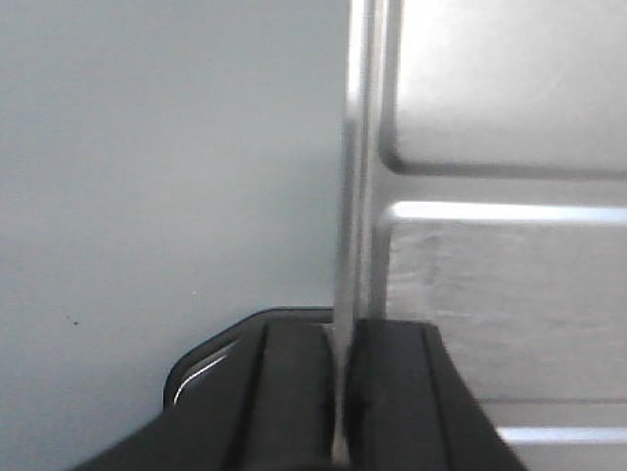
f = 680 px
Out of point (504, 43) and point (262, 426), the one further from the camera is point (504, 43).
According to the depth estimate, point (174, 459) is 73 millimetres from the camera.
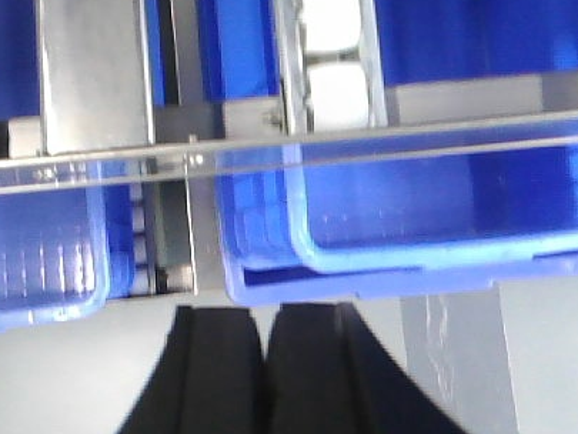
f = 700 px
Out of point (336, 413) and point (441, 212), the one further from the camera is point (441, 212).
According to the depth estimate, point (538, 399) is 1022 millimetres from the camera.
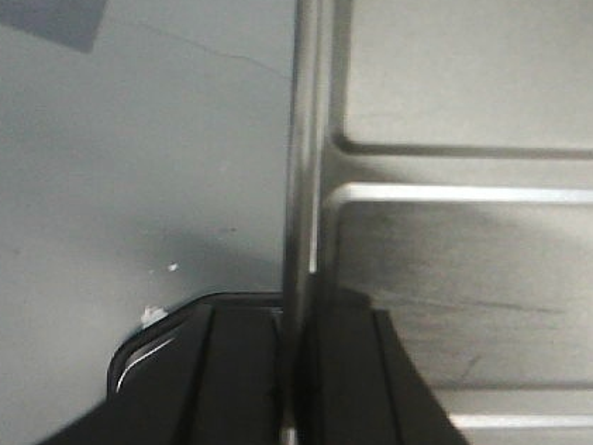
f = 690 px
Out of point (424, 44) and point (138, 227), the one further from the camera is point (138, 227).
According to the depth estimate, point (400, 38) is 113 millimetres from the camera.
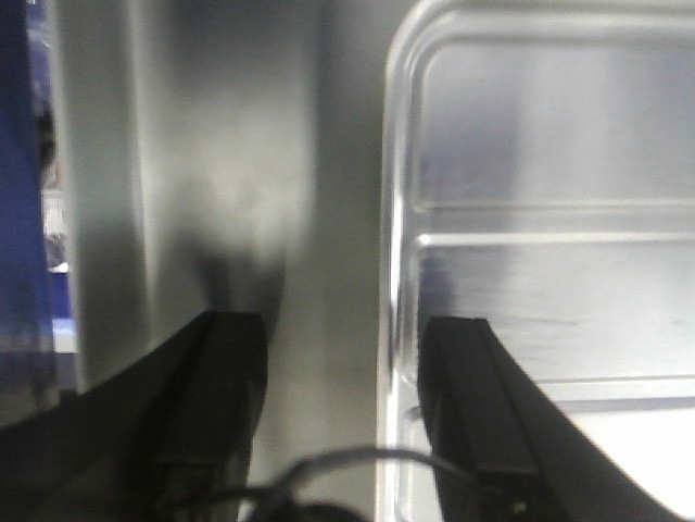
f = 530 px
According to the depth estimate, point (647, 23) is 119 millimetres from the camera.
